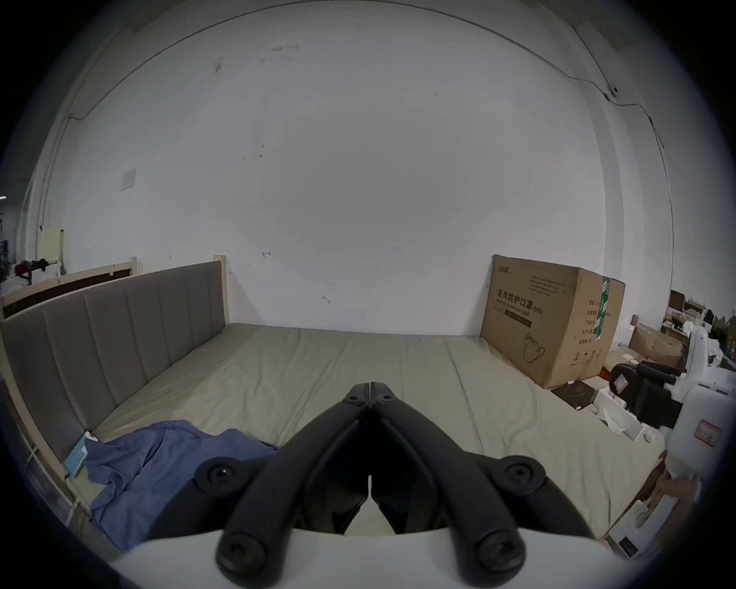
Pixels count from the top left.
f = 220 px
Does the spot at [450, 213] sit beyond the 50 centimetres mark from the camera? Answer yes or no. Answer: yes
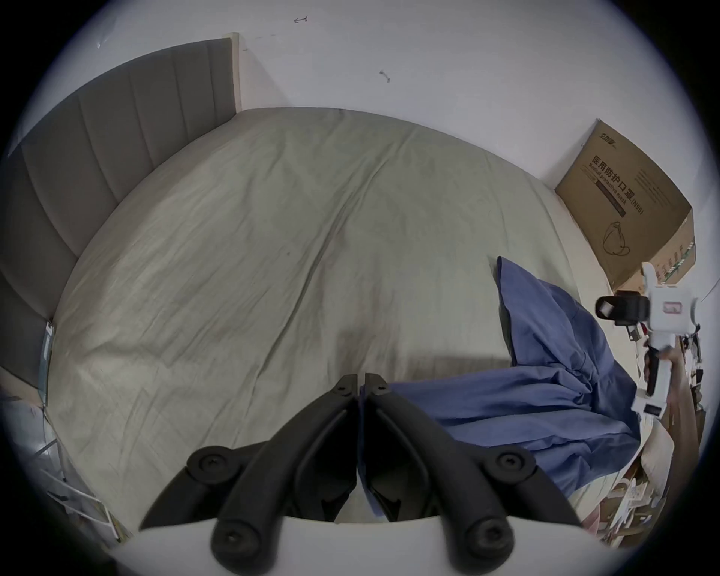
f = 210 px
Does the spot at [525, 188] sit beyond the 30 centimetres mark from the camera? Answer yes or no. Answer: yes
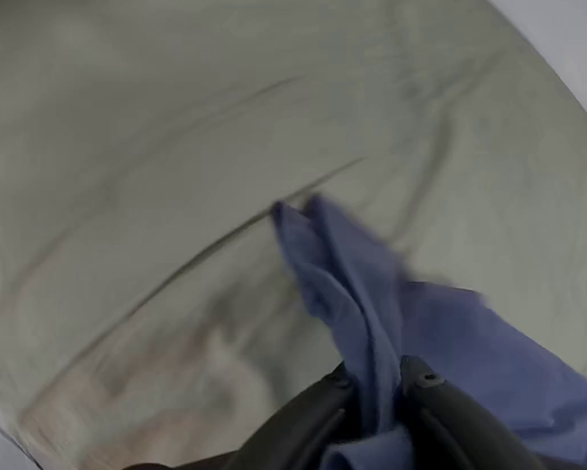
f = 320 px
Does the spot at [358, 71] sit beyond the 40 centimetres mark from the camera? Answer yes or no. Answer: no
